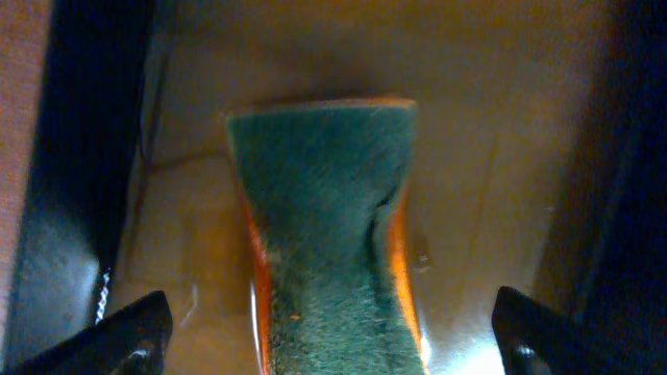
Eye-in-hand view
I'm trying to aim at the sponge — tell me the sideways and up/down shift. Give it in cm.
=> 0.4 cm to the left and 3.4 cm up
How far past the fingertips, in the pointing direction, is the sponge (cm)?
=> Roughly 3.2 cm
